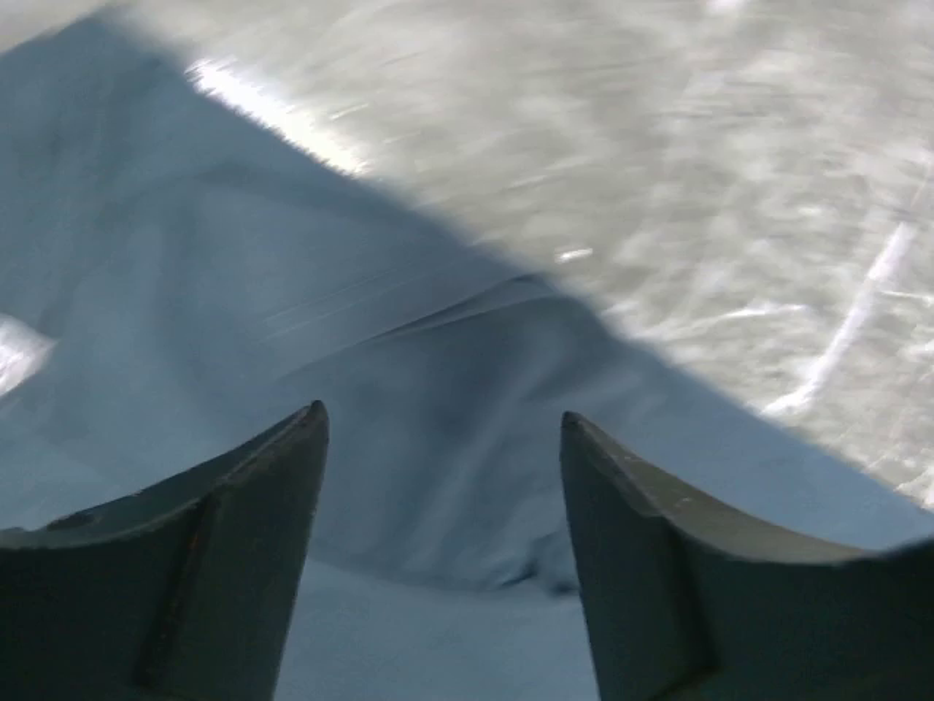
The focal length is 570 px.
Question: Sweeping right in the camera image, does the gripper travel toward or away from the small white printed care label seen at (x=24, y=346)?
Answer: away from

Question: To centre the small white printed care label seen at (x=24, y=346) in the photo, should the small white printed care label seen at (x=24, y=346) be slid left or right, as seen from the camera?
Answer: right

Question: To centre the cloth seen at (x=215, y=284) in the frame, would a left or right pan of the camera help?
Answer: left

